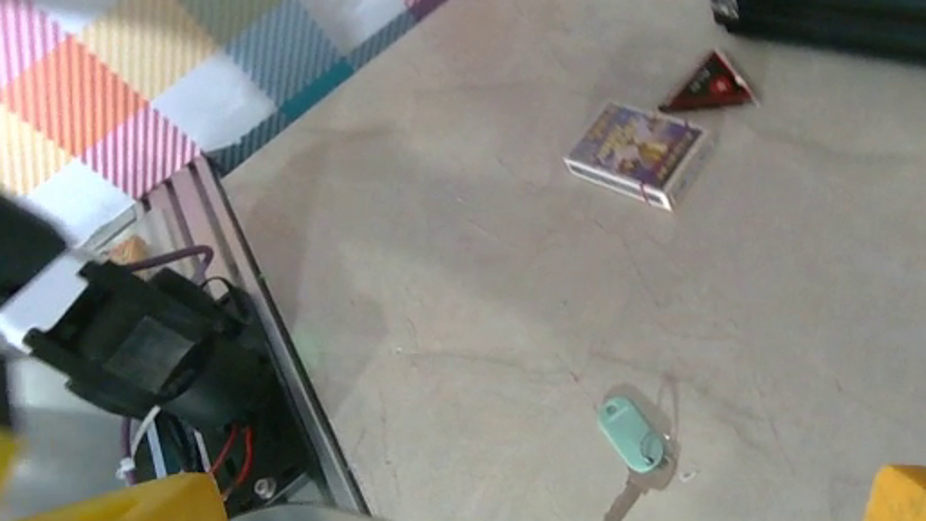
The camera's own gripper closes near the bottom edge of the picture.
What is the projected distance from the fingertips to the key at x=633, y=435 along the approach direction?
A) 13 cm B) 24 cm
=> B)
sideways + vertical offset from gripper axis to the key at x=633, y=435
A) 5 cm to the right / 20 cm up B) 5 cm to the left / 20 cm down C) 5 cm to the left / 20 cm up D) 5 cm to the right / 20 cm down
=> D)
